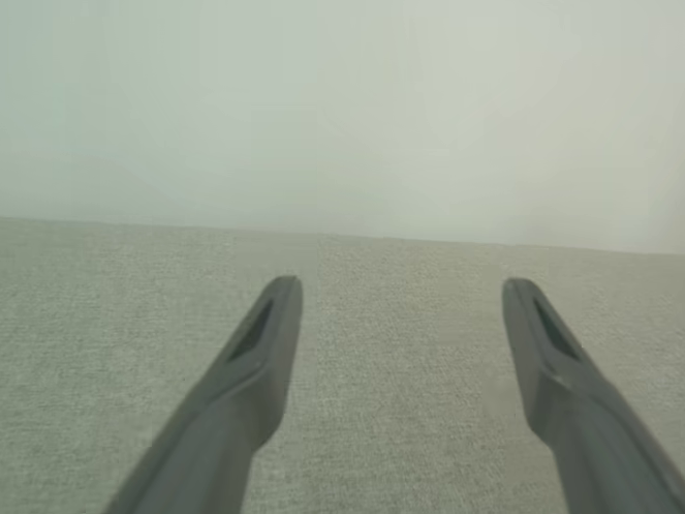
- depth of the spot at [372, 504]: 18.0 cm
- the spot at [360, 389] depth (from camera): 23.1 cm
- distance from camera to the spot at [294, 149]: 53.8 cm
- 3D distance between the spot at [252, 67] and the spot at [439, 41]: 19.2 cm
- the spot at [252, 67]/the spot at [121, 379] farther from lens: the spot at [252, 67]
- estimated 3D distance, the spot at [360, 389] to the spot at [294, 149]: 35.8 cm
- lens-to-spot at [141, 189] distance: 52.3 cm
